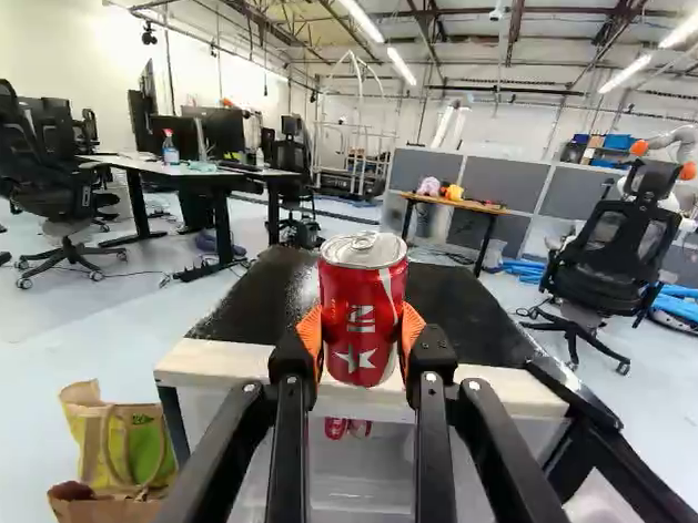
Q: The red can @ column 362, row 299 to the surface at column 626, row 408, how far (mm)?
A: Roughly 1954 mm
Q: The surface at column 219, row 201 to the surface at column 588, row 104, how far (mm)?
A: Roughly 8219 mm
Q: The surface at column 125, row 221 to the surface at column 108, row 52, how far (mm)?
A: Roughly 3882 mm
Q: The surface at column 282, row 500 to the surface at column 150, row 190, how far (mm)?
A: Roughly 5752 mm
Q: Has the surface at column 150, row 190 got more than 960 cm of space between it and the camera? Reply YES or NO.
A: NO
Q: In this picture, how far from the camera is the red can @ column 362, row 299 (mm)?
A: Roughly 166 mm
